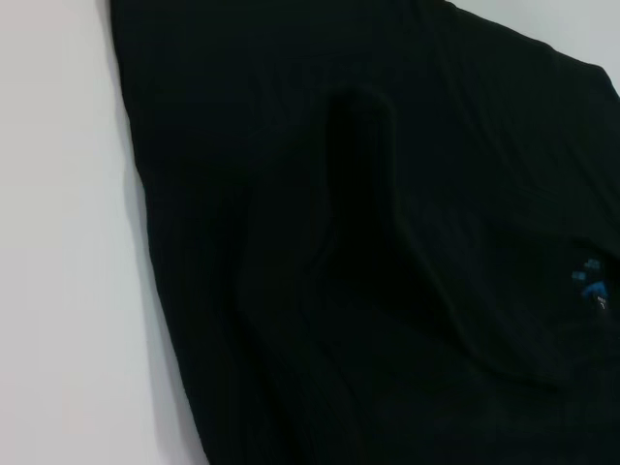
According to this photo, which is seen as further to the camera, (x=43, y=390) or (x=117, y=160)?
(x=117, y=160)

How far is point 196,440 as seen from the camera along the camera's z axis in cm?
19.8

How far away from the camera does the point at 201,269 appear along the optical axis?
0.234m

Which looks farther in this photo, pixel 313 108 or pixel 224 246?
pixel 313 108

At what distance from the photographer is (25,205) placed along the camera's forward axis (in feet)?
0.688

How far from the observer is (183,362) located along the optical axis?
0.209 meters

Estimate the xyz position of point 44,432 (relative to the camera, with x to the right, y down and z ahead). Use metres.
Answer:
(-0.076, 0.057, 0.174)

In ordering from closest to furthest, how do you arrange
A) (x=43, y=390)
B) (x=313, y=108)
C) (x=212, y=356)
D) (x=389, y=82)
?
(x=43, y=390)
(x=212, y=356)
(x=313, y=108)
(x=389, y=82)

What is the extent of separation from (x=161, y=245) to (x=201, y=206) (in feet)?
0.096

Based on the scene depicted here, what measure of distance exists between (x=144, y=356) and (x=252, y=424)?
0.150ft

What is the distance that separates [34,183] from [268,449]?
128mm

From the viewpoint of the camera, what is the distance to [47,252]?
20.5cm

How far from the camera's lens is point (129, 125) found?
254mm

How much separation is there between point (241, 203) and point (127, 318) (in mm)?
79

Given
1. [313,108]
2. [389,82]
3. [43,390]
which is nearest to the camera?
[43,390]

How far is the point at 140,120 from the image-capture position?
25.7 centimetres

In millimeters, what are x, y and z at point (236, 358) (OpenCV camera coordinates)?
(-25, 46, 221)

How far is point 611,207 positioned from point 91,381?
402 mm

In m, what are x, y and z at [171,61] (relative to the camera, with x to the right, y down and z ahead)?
(-0.063, -0.084, 0.286)

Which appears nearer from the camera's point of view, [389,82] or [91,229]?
[91,229]

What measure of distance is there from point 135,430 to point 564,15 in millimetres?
664

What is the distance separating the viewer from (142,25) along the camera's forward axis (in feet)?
0.944

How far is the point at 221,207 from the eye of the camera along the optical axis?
25.7 cm
